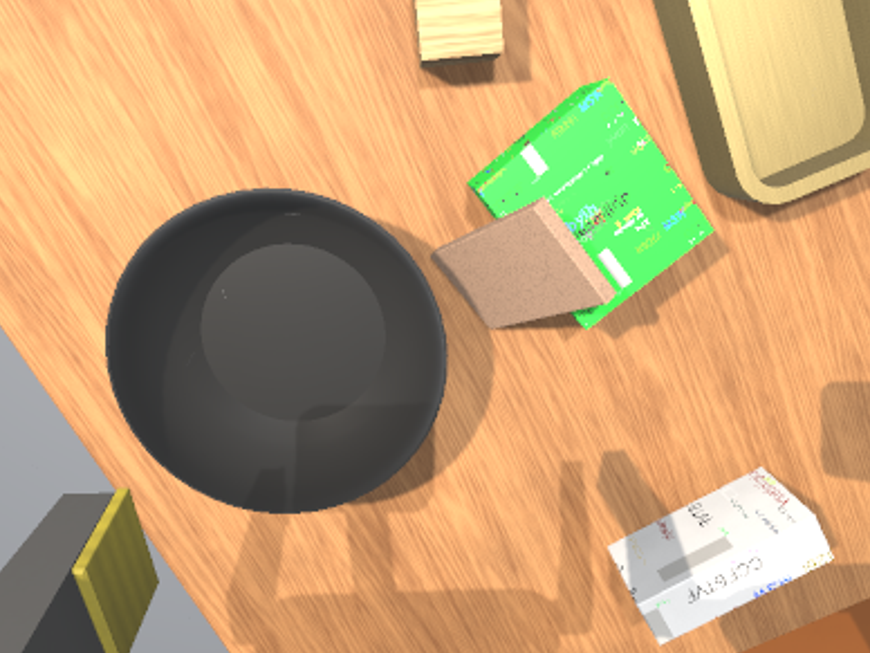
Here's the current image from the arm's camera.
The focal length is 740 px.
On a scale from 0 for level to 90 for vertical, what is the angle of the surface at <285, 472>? 57 deg
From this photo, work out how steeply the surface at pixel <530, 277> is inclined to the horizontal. 59 deg
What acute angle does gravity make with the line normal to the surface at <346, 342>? 0 deg
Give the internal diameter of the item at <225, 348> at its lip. 14 cm
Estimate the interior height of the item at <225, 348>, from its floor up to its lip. 4 cm
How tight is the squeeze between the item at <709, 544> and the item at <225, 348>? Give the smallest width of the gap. 13 cm
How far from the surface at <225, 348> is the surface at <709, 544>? 25 cm
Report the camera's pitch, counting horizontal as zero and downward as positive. 76 deg
